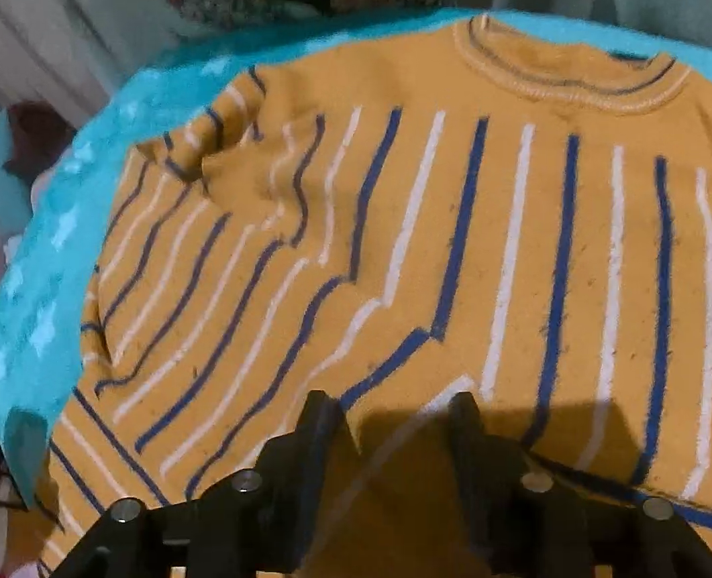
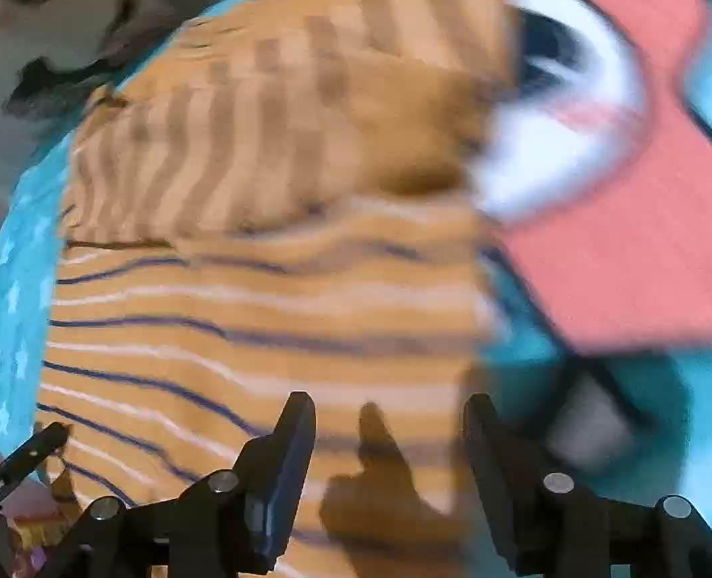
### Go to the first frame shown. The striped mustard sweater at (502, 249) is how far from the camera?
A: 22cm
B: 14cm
B

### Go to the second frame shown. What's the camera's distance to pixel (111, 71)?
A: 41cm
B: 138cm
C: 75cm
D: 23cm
A

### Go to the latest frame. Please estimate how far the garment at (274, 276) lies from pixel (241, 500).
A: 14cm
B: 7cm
A

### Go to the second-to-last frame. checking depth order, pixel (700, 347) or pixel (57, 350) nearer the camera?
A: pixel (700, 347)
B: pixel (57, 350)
A

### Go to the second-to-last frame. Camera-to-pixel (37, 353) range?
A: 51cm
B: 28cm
B

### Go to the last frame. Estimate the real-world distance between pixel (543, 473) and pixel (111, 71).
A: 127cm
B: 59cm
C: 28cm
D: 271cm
B

